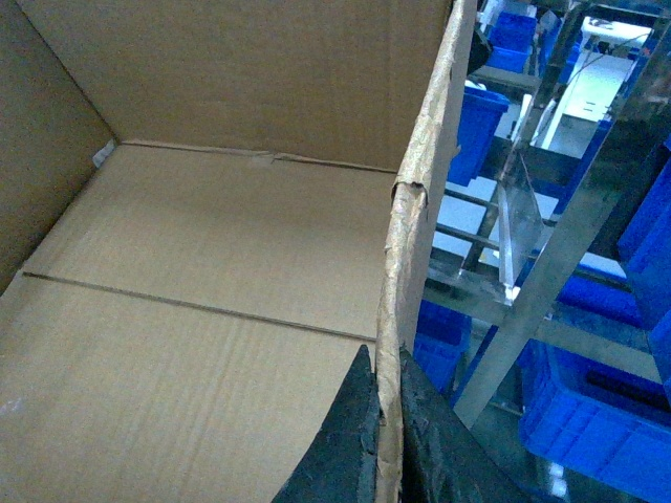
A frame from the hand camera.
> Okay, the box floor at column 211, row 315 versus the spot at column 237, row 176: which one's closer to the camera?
Pretty sure it's the box floor at column 211, row 315.
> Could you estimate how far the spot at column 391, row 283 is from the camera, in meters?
I'd say 0.087 m.
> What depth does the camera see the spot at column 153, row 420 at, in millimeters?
251 mm.
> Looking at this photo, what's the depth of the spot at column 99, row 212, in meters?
0.342 m from the camera.
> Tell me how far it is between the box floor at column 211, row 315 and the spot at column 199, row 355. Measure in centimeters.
It comes to 2.8 cm.
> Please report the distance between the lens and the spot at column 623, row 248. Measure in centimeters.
Approximately 57.2 cm.
